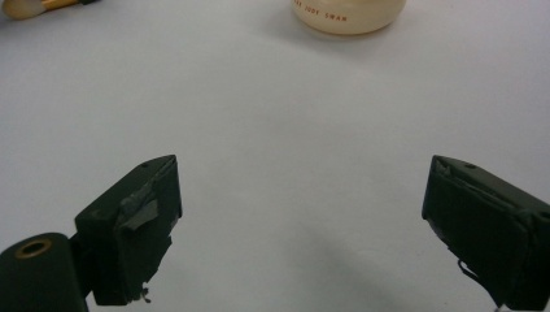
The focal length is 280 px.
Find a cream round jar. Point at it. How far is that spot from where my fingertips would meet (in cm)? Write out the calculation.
Where the fingertips would meet: at (296, 177), depth ≈ 11.2 cm
Cream round jar: at (336, 16), depth ≈ 22.6 cm
Forward = object depth − fingertip depth = 22.6 − 11.2 = 11.4 cm
Right of the fingertips ≈ 4.2 cm
Down from the fingertips ≈ -12.1 cm
Straight-line distance = √(forward² + right² + down²) = √(11.4² + 4.2² + (-12.1)²) = 17.1 cm
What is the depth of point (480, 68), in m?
0.21
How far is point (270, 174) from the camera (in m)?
0.17
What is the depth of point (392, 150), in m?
0.17
